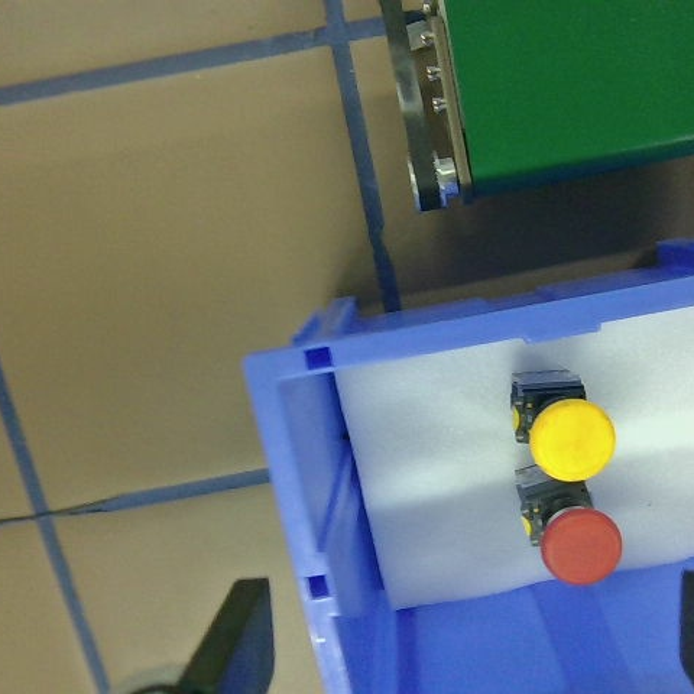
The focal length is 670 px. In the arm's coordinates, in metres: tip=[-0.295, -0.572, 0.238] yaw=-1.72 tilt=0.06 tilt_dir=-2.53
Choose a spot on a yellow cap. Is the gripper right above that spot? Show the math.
Yellow cap: at (571, 437)
Going straight down, the gripper lands at: (428, 392)
Offset right in the image ≈ 0.059 m
Offset up in the image ≈ -0.004 m
Image right, in the arm's axes = (cos(yaw), sin(yaw)) = (cos(-1.72), sin(-1.72)) = (-0.149, -0.989)
Image up, in the arm's axes = (-sin(yaw), cos(yaw)) = (0.989, -0.149)
Move = offset right · image right + offset up · image up = 0.059 · (-0.149, -0.989) + (-0.004) · (0.989, -0.149) = (-0.013, -0.058) m
New position = tip + move = (-0.295, -0.572) + (-0.013, -0.058) = (-0.308, -0.630) m
Distance to move = √((-0.013)² + (-0.058)²) = 0.059 m
Lined up (within 0.02 m)? 0.059 ≥ 0.02, so no
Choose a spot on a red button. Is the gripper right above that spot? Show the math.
Red button: at (581, 542)
Going straight down, the gripper lands at: (428, 392)
Offset right in the image ≈ 0.066 m
Offset up in the image ≈ -0.056 m
Image right, in the arm's axes = (cos(yaw), sin(yaw)) = (cos(-1.72), sin(-1.72)) = (-0.149, -0.989)
Image up, in the arm's axes = (-sin(yaw), cos(yaw)) = (0.989, -0.149)
Move = offset right · image right + offset up · image up = 0.066 · (-0.149, -0.989) + (-0.056) · (0.989, -0.149) = (-0.065, -0.057) m
New position = tip + move = (-0.295, -0.572) + (-0.065, -0.057) = (-0.360, -0.629) m
Distance to move = √((-0.065)² + (-0.057)²) = 0.086 m
Lined up (within 0.02 m)? 0.086 ≥ 0.02, so no
